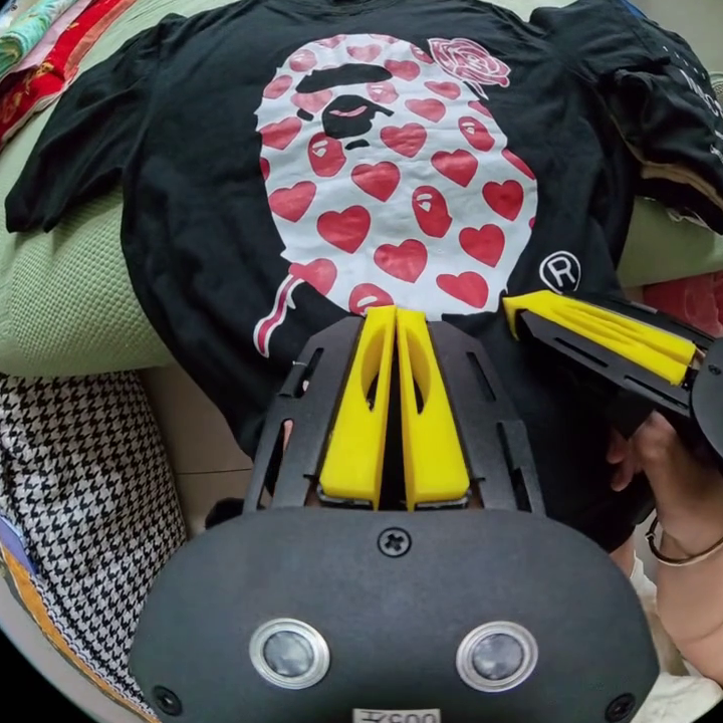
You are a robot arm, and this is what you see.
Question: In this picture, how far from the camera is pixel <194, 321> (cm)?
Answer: 20.6cm

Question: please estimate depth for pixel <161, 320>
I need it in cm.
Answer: 21.0cm

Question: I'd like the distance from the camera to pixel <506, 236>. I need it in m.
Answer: 0.209m

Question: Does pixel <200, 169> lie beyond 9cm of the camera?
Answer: Yep

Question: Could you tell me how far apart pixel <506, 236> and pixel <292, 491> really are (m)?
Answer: 0.245m

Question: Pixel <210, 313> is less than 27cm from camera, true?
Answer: Yep

